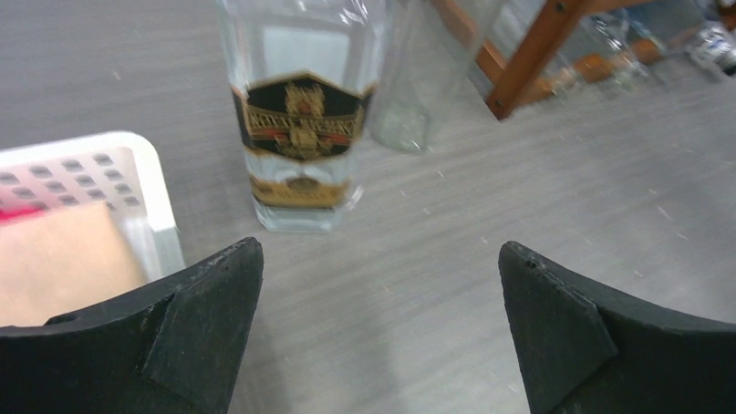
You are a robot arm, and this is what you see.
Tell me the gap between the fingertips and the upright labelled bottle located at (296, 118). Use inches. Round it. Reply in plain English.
The gap from the gripper tips to the upright labelled bottle located at (296, 118) is around 3 inches.
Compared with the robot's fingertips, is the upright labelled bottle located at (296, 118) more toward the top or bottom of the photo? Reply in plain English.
The upright labelled bottle located at (296, 118) is nearer the top of the photo than the robot's fingertips.
